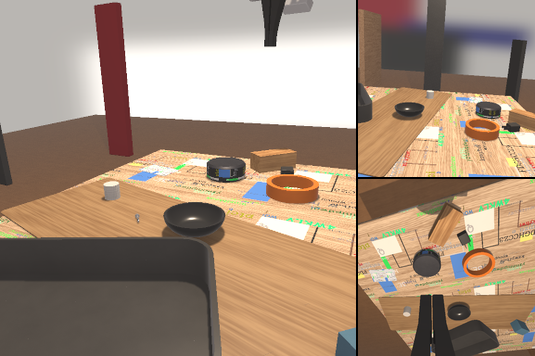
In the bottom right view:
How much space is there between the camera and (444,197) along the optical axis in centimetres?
31.6

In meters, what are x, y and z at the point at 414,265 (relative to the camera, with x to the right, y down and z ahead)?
(-0.096, -0.004, 0.377)

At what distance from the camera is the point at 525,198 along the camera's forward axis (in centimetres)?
33.3

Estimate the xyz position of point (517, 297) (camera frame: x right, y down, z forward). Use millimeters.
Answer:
(270, 116, 548)

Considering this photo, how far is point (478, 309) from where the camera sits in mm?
576

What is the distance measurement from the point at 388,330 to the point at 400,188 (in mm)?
1813

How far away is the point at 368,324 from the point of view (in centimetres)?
169.9

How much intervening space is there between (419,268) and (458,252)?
0.13m

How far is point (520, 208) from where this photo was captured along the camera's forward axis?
346mm

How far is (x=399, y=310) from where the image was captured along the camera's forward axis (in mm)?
543

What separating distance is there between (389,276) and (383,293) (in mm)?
94

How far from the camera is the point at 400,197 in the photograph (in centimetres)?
85.1

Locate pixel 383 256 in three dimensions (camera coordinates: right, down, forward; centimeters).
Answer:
(-19.8, -3.4, 38.7)

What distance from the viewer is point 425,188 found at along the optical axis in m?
0.84

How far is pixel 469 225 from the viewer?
0.36m
